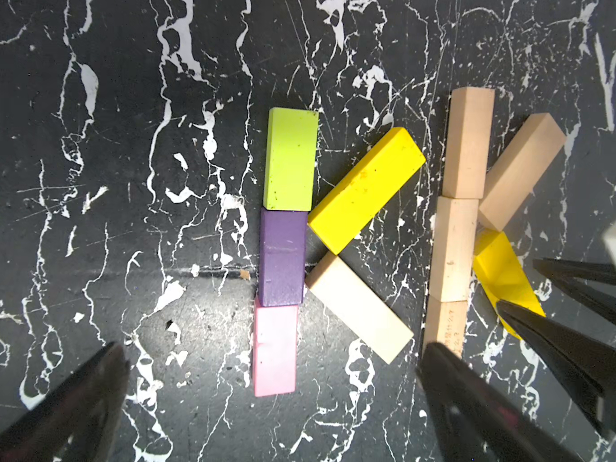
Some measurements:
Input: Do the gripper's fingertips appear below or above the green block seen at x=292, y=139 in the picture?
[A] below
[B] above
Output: [A]
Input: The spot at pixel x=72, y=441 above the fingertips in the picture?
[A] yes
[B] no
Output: [B]
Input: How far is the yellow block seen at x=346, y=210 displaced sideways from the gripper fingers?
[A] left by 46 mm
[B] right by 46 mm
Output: [B]
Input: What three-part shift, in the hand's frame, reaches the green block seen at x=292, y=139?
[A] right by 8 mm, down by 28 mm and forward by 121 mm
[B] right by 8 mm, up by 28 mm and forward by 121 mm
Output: [B]
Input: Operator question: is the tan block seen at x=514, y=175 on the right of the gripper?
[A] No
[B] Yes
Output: [B]
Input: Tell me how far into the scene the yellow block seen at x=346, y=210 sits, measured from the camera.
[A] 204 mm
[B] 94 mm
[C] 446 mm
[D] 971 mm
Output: [A]
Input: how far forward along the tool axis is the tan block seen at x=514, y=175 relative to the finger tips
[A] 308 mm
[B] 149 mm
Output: [B]
